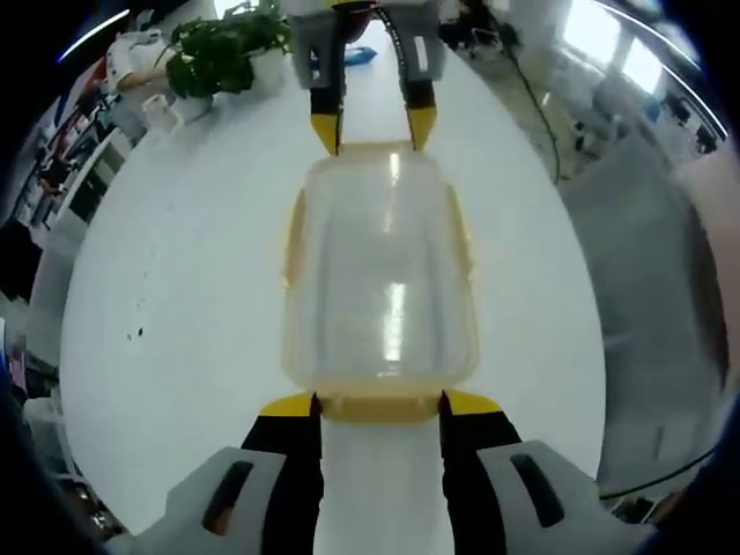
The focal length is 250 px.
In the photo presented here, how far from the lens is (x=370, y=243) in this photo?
0.624 ft

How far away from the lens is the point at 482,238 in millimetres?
243

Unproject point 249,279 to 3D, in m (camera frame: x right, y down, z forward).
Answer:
(-0.136, 0.002, 0.235)

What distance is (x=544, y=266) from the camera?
0.751ft

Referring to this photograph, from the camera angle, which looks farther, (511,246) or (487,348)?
(511,246)

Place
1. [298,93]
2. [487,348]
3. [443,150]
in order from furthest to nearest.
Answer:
[298,93]
[443,150]
[487,348]

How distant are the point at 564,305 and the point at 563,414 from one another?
0.119 metres

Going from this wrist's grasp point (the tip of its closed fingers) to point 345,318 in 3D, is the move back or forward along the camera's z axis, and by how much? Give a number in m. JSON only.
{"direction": "forward", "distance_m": 0.055}

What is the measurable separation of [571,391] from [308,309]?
273 mm

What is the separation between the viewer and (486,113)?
0.347 metres

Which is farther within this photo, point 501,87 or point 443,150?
point 501,87

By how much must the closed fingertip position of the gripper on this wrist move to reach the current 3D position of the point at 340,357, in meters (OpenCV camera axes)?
(-0.024, 0.008, 0.047)

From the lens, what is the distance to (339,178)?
20.6 centimetres

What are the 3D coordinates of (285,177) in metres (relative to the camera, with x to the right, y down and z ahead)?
(-0.123, -0.132, 0.290)

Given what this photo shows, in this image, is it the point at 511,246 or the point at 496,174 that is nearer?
the point at 511,246

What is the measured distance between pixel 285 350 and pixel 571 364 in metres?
0.290

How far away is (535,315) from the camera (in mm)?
209

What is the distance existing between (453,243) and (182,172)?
0.494 metres

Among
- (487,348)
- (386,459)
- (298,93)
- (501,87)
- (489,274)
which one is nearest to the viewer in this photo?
(386,459)

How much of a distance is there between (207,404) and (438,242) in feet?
0.905

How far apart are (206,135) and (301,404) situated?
1.898 ft

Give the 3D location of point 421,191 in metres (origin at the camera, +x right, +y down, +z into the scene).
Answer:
(0.037, -0.073, 0.198)

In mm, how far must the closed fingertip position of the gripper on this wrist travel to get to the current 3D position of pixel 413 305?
70

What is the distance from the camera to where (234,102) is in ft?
1.421

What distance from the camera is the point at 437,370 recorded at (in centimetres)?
17.1

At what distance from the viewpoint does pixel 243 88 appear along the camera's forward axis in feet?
1.211

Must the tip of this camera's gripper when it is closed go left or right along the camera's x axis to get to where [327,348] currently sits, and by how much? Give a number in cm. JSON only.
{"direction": "left", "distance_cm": 3.4}
